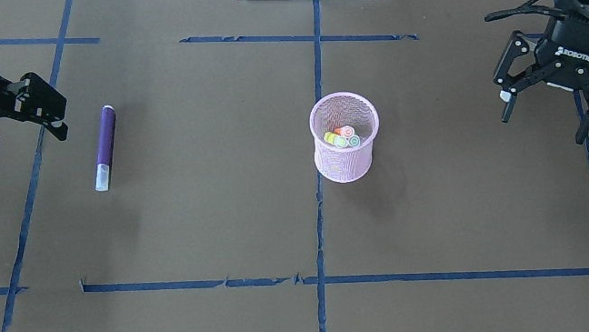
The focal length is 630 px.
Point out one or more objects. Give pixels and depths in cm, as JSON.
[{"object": "purple highlighter pen", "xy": [106, 145], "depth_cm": 88.8}]
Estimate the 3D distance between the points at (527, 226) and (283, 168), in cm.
35.6
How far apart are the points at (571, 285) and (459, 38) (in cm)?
42.9
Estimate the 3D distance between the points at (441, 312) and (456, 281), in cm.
5.0
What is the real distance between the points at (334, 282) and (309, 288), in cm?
3.5
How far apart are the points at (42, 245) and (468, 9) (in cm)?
73.2
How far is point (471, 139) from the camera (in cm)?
93.1
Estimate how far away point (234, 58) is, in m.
0.971
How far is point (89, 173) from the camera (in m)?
0.882
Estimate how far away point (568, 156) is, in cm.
92.6
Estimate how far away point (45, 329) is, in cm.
79.0
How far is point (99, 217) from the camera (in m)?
0.856
